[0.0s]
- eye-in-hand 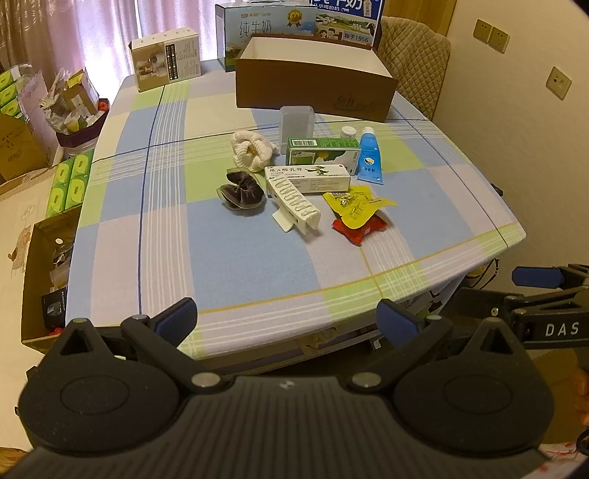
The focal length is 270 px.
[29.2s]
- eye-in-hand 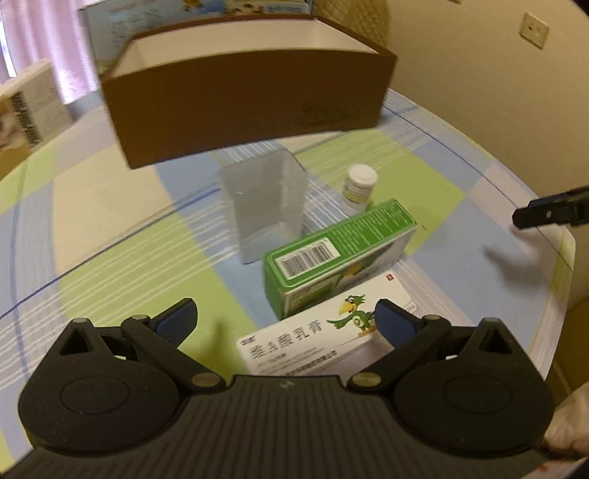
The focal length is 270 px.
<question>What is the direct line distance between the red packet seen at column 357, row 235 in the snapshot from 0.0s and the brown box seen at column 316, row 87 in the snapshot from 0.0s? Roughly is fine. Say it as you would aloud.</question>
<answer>thirty-five centimetres</answer>
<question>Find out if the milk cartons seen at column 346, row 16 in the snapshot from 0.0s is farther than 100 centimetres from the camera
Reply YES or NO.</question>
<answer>NO</answer>
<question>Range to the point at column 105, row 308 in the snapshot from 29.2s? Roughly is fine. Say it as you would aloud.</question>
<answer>nineteen centimetres</answer>
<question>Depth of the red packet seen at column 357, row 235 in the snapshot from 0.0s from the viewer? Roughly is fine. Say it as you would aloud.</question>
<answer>thirty-six centimetres</answer>
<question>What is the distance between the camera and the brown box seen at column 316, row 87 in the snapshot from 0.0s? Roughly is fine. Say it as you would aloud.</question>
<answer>fifty-two centimetres</answer>
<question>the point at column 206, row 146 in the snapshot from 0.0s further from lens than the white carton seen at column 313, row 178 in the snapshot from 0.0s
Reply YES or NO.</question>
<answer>YES</answer>
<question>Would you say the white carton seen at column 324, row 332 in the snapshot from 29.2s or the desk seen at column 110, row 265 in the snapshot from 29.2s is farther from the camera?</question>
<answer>the desk</answer>
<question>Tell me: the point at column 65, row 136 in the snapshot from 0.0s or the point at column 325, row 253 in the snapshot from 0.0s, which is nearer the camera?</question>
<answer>the point at column 325, row 253 in the snapshot from 0.0s</answer>
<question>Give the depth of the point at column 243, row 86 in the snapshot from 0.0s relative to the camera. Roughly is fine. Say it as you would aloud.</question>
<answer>fifty-two centimetres</answer>
